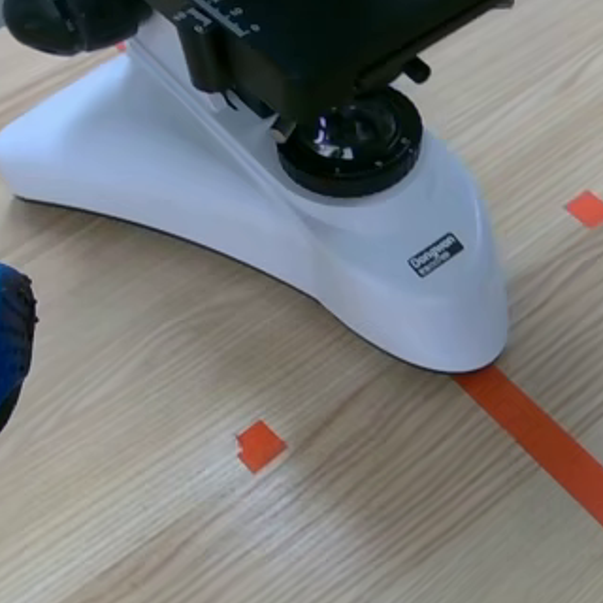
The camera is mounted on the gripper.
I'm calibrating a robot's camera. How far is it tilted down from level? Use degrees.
56 degrees
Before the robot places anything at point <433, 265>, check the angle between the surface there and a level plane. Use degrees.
23 degrees
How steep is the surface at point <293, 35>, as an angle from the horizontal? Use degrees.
3 degrees
